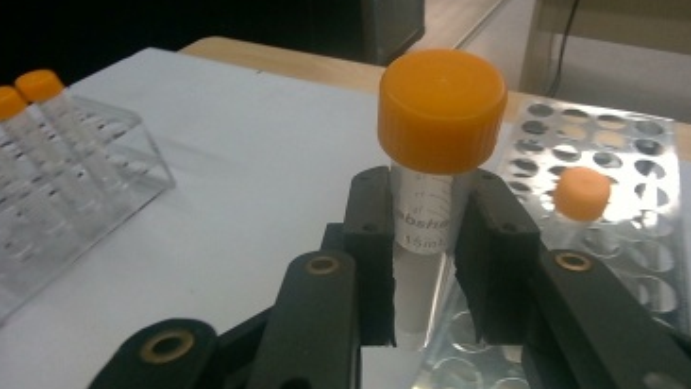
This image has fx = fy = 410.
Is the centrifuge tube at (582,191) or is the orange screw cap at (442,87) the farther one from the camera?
The centrifuge tube.
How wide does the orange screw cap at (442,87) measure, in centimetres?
Maybe 1.9 cm.
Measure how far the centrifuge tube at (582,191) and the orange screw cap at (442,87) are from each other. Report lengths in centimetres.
Around 10.8 cm.
